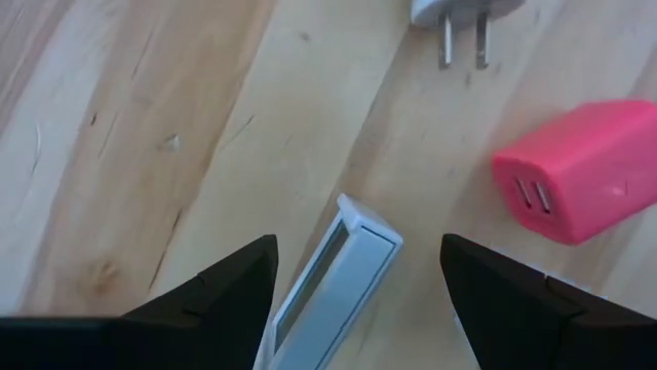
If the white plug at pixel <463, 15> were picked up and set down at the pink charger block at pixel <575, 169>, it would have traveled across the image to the right.
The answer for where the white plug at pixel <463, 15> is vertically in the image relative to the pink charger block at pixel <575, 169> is up.
